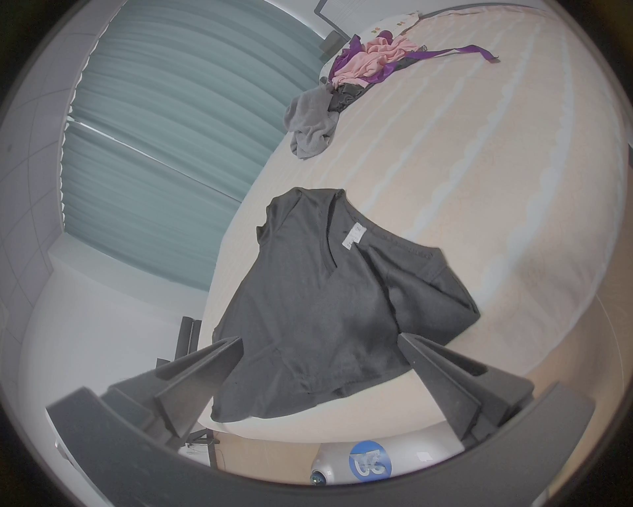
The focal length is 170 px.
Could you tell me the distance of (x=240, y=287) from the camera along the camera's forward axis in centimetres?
44.4

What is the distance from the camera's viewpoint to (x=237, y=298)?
17.25 inches

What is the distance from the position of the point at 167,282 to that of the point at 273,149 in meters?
2.29

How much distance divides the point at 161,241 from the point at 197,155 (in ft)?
3.85

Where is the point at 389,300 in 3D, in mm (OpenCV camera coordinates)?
(60, 38, 132)

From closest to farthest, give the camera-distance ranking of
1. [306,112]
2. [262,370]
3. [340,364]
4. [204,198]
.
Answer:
[340,364] → [262,370] → [306,112] → [204,198]

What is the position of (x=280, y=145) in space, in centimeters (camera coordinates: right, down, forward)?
(-24.5, -74.8, 104.3)

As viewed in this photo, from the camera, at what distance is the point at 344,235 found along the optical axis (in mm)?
209

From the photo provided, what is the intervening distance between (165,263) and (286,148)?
2.27 metres

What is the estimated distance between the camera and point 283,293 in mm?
266

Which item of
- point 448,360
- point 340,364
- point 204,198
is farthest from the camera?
point 204,198

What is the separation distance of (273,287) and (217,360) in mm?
236

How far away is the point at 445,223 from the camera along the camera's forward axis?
0.12 meters

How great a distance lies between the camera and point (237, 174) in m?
1.46

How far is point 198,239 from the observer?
5.931ft

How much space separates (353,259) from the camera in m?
0.17

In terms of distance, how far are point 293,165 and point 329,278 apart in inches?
18.07

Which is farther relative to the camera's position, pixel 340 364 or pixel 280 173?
pixel 280 173

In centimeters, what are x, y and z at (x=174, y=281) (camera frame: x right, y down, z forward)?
(-210.4, 40.6, 205.9)

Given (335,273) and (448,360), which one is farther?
(335,273)

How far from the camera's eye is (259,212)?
0.62m

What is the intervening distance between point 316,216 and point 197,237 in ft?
6.82

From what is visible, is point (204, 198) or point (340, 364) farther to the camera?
point (204, 198)
